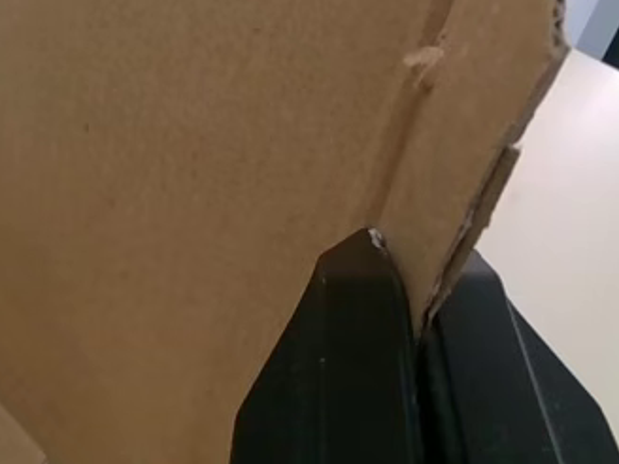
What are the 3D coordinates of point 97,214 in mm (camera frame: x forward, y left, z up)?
(155, 44, 4)

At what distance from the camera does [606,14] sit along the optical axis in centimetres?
69.1

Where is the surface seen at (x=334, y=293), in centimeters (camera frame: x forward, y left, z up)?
(7.4, -0.3, -0.6)

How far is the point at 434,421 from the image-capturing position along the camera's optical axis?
0.065 metres

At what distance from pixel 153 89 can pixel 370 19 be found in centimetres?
4.8

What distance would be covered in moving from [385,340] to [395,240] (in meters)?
0.023

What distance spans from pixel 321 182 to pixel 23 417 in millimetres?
141

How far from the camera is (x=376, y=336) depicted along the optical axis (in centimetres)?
6.9

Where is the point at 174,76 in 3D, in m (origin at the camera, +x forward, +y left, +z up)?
(0.125, 0.023, 0.026)

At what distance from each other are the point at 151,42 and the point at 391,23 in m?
0.049

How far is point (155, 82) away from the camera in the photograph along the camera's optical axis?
0.129 m

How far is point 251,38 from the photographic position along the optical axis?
0.111m

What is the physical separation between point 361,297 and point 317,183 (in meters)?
0.042

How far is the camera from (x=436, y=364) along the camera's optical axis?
67 millimetres

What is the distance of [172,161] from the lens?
133 millimetres

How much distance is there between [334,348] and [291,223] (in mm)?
52

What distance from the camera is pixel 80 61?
0.140 meters

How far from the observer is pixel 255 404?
0.067 meters
